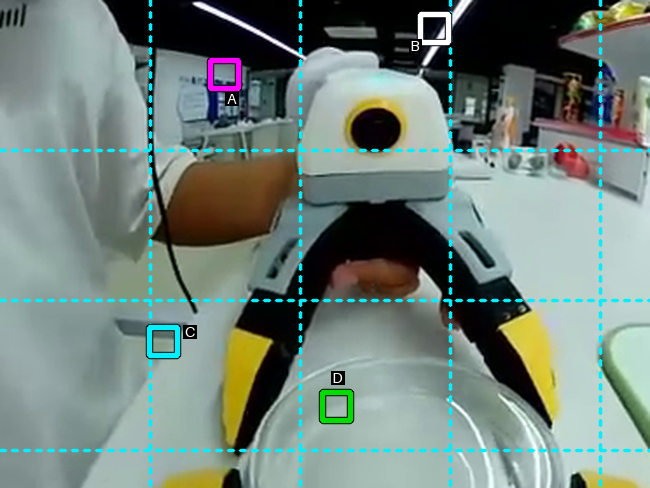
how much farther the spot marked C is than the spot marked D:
281 millimetres
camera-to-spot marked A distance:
6807 millimetres
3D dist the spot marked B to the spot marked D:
6599 millimetres
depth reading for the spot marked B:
5311 millimetres
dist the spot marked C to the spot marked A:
7573 millimetres
